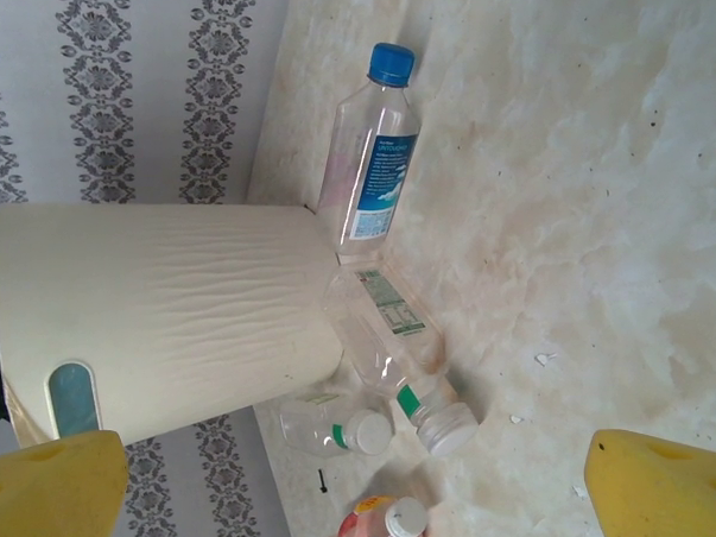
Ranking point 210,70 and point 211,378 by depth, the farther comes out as point 210,70.
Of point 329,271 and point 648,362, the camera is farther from point 329,271.
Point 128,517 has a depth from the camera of 76 cm.
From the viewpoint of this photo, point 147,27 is 52 cm away.
